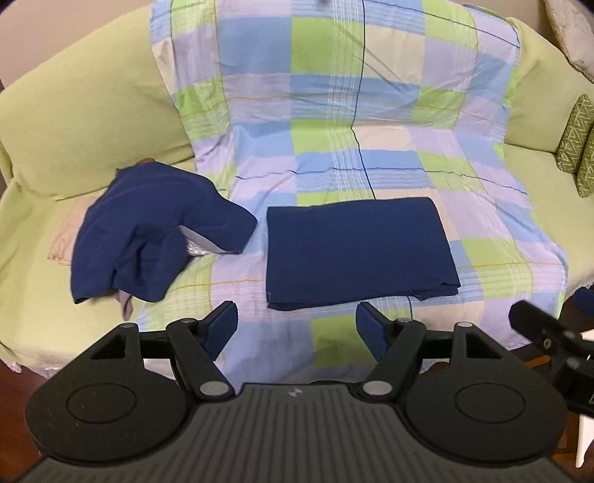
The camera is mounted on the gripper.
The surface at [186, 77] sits 0.535 meters from the camera.
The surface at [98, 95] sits 0.506 meters from the camera.
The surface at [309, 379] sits 0.410 meters from the camera.
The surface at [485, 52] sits 0.500 meters from the camera.
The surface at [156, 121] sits 0.612 meters from the camera.
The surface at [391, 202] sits 0.536 meters from the camera.
